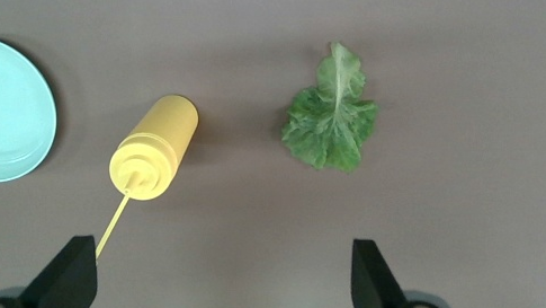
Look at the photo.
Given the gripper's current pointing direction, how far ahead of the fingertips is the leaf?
0.389 m
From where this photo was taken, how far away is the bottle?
0.415 m
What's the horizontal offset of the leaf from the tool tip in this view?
right: 0.109 m
